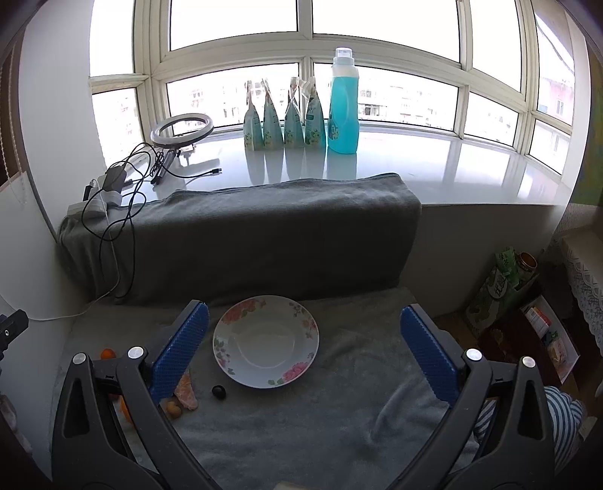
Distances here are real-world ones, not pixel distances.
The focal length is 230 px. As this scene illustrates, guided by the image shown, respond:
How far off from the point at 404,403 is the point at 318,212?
0.344 metres

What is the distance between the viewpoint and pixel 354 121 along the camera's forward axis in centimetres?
56.5

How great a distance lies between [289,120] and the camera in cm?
64.0

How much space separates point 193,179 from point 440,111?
129.3 centimetres

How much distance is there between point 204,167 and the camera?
1.862 feet

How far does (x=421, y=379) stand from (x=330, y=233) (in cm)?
30.3

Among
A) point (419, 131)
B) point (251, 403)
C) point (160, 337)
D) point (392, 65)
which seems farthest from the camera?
point (419, 131)

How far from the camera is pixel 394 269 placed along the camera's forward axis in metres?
0.452

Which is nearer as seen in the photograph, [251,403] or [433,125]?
[251,403]

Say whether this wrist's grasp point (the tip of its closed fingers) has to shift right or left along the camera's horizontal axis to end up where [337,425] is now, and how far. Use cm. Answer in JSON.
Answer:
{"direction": "right", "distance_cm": 5.0}

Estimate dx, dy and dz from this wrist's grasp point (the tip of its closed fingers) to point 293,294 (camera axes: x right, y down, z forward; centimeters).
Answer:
(-2.0, 7.9, 33.4)

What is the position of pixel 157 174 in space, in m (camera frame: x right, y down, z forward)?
(-0.383, -0.167, 0.509)

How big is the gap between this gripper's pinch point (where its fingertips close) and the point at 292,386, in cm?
27.1

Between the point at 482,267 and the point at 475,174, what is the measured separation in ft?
0.935

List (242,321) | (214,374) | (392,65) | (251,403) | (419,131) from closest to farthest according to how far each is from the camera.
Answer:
1. (251,403)
2. (214,374)
3. (242,321)
4. (392,65)
5. (419,131)

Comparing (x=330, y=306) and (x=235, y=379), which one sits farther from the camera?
(x=330, y=306)

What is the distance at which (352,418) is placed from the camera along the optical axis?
0.858 ft

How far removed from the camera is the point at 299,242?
39.7 centimetres

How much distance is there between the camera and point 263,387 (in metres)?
0.287

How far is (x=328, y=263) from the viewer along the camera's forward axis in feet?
1.404

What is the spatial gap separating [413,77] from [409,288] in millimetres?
1074

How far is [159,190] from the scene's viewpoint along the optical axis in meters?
0.474

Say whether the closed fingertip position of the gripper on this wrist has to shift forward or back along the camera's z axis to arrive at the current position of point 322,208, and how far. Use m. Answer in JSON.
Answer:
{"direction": "forward", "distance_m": 0.242}

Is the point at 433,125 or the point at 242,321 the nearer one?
the point at 242,321

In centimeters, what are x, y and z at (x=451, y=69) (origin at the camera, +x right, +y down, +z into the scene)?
(78.0, -88.6, 78.4)

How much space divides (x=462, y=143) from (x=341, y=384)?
1.225 metres

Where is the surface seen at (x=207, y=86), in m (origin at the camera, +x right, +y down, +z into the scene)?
(-0.449, -0.709, 0.853)
